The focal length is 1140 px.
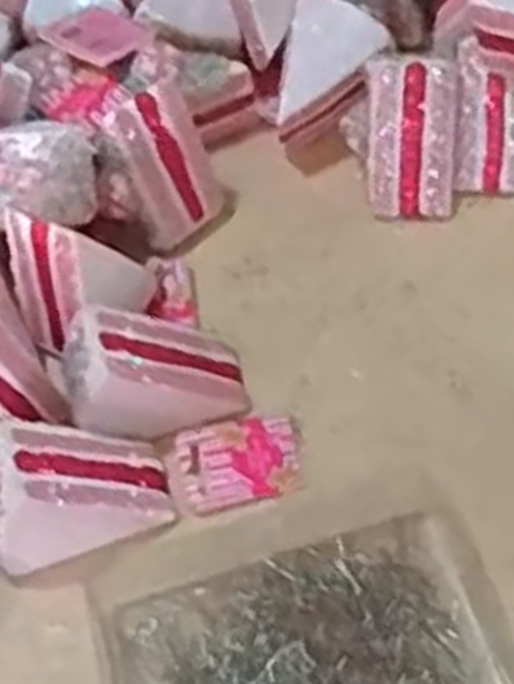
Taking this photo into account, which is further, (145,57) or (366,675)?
(145,57)

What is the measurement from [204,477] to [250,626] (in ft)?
0.29

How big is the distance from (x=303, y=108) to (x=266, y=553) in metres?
0.29

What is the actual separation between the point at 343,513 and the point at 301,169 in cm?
25.3

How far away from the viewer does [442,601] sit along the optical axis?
0.54 metres

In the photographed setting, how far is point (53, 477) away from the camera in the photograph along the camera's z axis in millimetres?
548

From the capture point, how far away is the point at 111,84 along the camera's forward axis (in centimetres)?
73.2

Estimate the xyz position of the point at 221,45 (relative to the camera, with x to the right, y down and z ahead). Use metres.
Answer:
(-0.023, -0.193, 0.760)

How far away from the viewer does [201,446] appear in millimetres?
608

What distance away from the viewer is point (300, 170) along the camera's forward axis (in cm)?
73.1

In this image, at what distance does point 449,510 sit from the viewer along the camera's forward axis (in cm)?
56.2

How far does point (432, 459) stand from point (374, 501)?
0.04m

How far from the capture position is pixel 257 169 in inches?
29.09

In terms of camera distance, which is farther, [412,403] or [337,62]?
[337,62]

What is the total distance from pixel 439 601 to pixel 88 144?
0.33 m

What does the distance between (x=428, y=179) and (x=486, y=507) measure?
220 mm

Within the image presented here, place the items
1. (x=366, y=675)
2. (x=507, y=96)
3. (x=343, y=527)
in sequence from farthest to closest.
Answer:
(x=507, y=96) > (x=343, y=527) > (x=366, y=675)

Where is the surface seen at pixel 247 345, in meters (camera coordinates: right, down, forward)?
(-0.005, 0.002, 0.654)

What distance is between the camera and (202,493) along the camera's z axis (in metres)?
0.59

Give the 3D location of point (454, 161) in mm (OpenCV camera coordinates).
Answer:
(120, -109, 692)

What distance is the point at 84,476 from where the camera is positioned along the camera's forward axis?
568 mm

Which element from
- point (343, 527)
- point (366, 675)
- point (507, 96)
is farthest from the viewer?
point (507, 96)
